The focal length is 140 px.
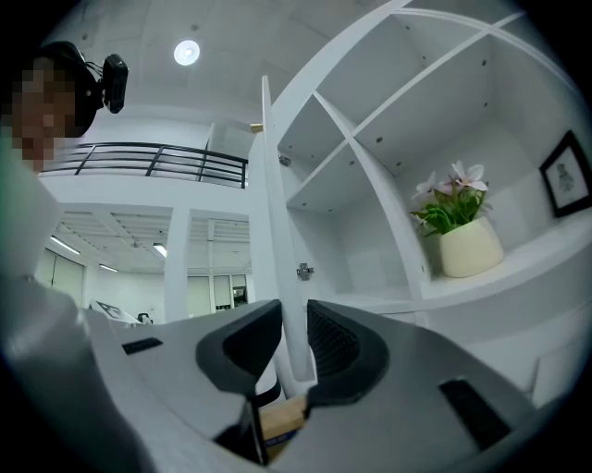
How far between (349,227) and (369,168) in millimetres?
315

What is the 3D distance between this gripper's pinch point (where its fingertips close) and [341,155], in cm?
31.1

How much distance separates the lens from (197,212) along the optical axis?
5.142ft

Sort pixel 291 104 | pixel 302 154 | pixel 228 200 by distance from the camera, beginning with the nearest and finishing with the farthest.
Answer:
pixel 302 154
pixel 291 104
pixel 228 200

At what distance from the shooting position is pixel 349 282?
0.477 metres

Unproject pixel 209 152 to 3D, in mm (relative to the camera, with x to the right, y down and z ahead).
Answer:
(-1566, -1458, 2084)

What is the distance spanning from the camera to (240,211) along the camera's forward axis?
1.832 metres

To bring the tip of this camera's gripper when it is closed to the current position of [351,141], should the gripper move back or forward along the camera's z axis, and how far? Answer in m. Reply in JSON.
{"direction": "forward", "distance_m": 0.135}

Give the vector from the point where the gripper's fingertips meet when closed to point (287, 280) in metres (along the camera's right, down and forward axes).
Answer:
(0.000, -0.016, 0.001)

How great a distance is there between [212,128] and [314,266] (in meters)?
3.930

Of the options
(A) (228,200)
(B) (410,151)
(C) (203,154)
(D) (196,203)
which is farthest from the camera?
(C) (203,154)

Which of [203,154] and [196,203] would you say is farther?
[203,154]

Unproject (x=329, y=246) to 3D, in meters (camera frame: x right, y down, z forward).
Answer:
(0.118, 0.045, 0.489)

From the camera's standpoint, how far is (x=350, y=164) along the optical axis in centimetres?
31.4

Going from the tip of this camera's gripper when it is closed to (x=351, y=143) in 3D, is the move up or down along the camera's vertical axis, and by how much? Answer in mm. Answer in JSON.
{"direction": "up", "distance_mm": 234}

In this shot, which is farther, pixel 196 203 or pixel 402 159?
pixel 196 203

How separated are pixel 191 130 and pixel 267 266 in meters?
3.425

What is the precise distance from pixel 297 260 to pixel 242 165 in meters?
2.563

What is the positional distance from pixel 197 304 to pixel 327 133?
6.334 m

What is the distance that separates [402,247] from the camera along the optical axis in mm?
164

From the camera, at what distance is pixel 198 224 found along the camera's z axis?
6.614 ft

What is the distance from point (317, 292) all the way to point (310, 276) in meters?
0.052

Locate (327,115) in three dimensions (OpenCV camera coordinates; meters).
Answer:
(0.121, -0.456, 0.441)

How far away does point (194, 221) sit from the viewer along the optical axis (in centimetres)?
191.2

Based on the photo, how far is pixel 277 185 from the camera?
133mm

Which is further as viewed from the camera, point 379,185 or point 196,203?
point 196,203

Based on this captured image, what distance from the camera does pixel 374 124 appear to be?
20.9cm
